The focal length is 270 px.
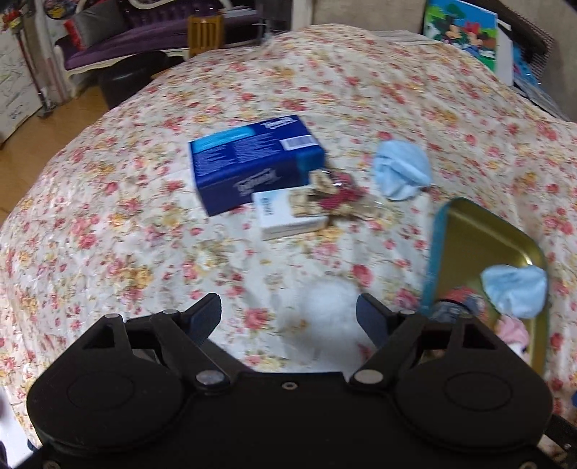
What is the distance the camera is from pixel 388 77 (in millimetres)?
480

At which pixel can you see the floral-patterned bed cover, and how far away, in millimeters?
(144, 202), 328 millimeters

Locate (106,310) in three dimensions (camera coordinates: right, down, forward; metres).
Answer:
(-0.215, 0.087, 0.249)

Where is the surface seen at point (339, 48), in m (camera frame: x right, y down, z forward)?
(0.107, -0.420, 0.492)

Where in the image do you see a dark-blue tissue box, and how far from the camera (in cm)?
(252, 162), 29.1 cm

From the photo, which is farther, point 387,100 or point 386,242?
point 387,100

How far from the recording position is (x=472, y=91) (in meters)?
0.45

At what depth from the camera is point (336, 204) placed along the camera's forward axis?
0.29 meters

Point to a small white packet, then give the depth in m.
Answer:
(289, 217), 0.284 m

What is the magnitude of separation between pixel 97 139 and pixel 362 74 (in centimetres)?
57.1

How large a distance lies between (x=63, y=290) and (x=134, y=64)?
1.23 metres

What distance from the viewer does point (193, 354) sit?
6.5cm

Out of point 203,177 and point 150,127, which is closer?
point 203,177

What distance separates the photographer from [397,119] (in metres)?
0.47

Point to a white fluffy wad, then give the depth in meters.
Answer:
[325, 307], 0.261 meters

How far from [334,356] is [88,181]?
0.44m

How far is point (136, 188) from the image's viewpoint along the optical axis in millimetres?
340

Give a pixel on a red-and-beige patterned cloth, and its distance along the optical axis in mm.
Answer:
(335, 197), 290 mm

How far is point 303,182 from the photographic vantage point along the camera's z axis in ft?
1.11

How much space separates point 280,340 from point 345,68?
531 millimetres

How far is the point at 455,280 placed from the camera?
27.0 centimetres

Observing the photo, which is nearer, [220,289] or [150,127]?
[220,289]
